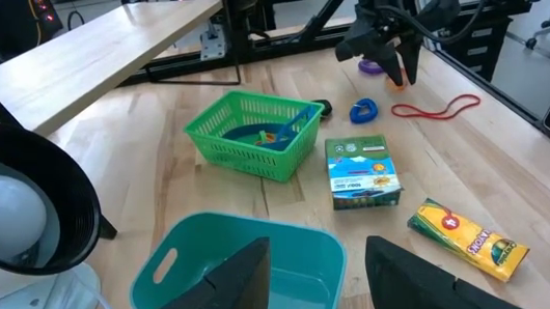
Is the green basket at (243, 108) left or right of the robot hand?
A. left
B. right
A. left
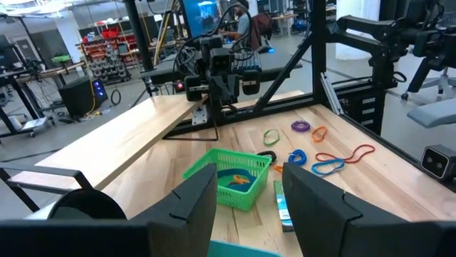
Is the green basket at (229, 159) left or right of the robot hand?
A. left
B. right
A. left
